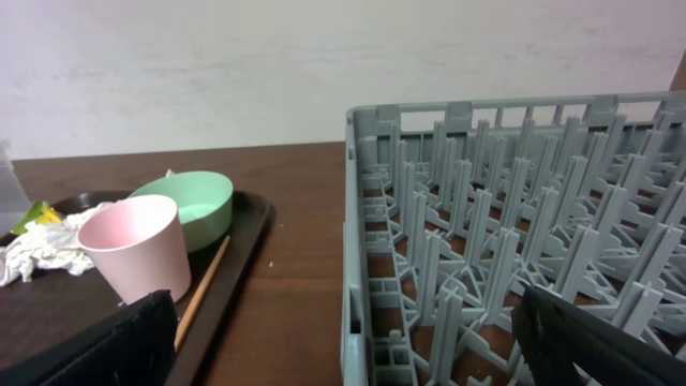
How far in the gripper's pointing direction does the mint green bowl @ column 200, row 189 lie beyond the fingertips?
around 12.7 in

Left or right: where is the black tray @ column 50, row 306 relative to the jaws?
left

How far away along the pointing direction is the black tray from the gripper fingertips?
around 6.7 in

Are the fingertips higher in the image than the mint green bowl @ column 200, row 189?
no

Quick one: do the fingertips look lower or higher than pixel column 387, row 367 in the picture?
higher

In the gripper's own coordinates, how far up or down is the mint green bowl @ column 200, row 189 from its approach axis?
down: 4.2 in

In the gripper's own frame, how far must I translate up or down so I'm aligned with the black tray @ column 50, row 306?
down: 6.2 in

